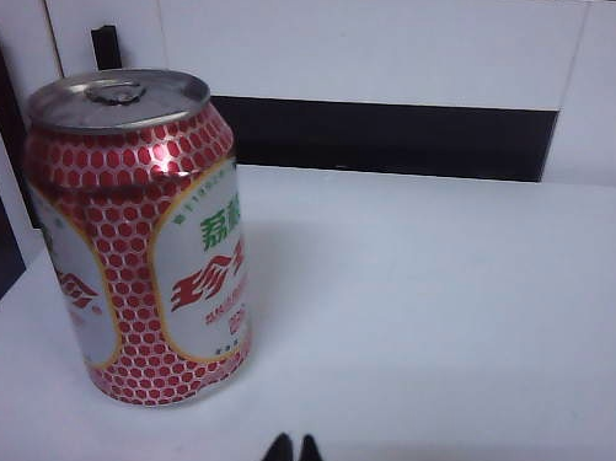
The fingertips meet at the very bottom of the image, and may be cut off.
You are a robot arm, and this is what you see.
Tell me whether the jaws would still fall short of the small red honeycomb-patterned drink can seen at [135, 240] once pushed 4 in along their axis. Nope
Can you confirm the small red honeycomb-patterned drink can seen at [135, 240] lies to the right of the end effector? Nope
